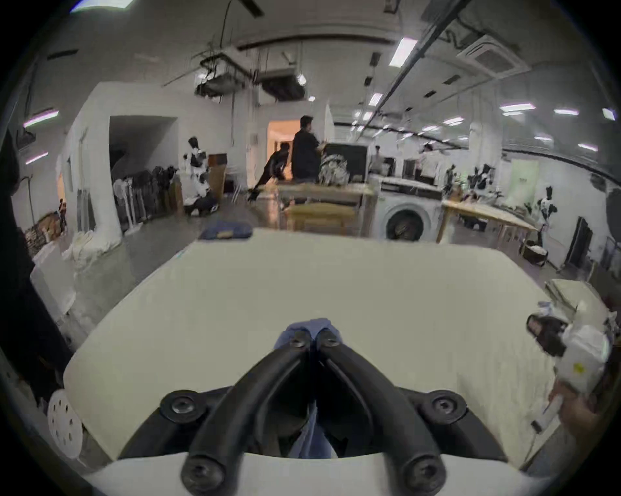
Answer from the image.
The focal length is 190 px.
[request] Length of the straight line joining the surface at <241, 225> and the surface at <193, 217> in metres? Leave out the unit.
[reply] 3.00
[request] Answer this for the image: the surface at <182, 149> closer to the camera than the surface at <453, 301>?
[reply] no
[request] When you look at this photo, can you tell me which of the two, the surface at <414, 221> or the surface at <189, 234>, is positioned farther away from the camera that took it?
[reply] surface at <189, 234>
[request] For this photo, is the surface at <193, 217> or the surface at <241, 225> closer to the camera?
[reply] surface at <241, 225>
